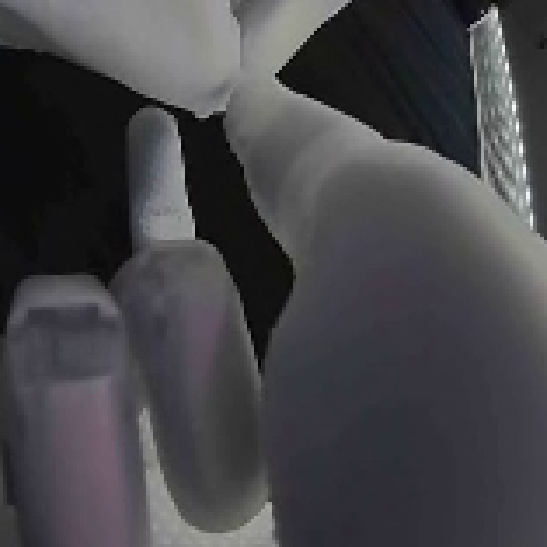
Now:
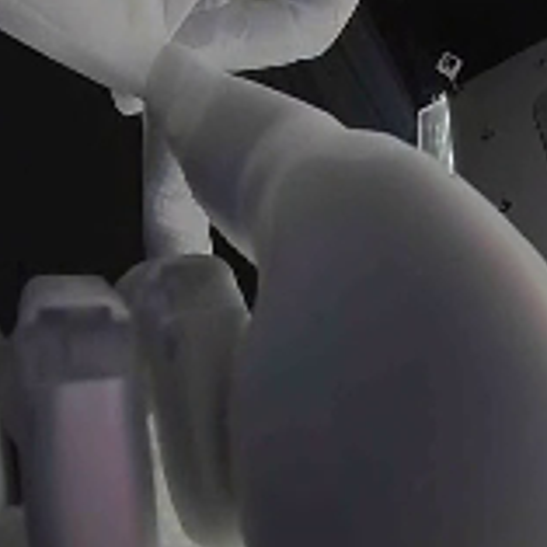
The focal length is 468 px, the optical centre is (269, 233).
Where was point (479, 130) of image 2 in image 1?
[535, 39]
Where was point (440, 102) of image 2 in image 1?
[491, 15]
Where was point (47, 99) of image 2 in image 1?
[95, 81]
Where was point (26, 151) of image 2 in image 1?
[80, 137]
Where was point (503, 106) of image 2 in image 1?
out of view
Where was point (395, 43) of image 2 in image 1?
out of view
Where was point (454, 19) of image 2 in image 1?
out of view
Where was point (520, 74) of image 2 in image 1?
out of view
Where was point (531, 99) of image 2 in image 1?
out of view
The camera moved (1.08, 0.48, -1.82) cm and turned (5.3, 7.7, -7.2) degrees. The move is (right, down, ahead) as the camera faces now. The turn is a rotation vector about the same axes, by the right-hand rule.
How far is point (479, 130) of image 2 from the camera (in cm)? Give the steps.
In image 1: (535, 39)
Lens distortion: too large to triangulate
Depth ≈ 243.0 cm
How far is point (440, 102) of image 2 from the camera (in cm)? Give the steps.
In image 1: (491, 15)
Lens distortion: too large to triangulate
Depth ≈ 282.1 cm
